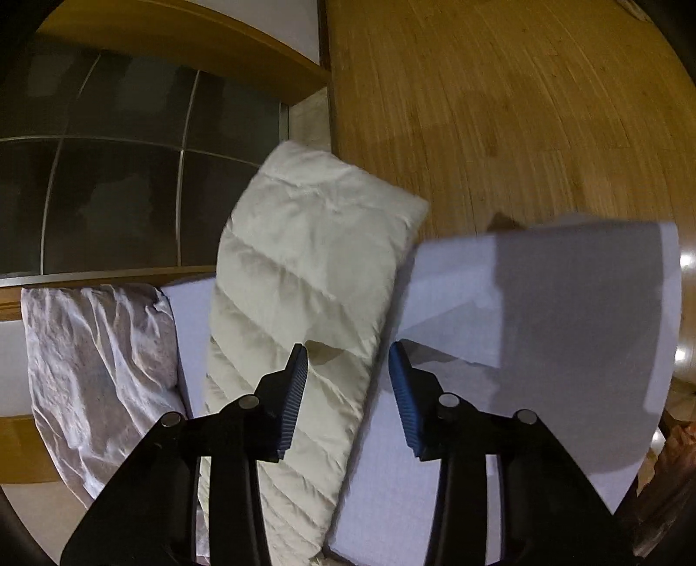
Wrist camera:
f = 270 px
Is the spot at pixel (149, 363) more than 10cm from where the picture was taken?
Answer:
yes
Which has the larger distance to the camera, the spot at pixel (326, 489) or the spot at pixel (242, 350)?
Answer:
the spot at pixel (242, 350)
Now find how far the spot at pixel (235, 345) is from the spot at pixel (286, 377).
Answer:
approximately 10.1cm
the depth at the spot at pixel (310, 446)?
Answer:
approximately 13.5cm
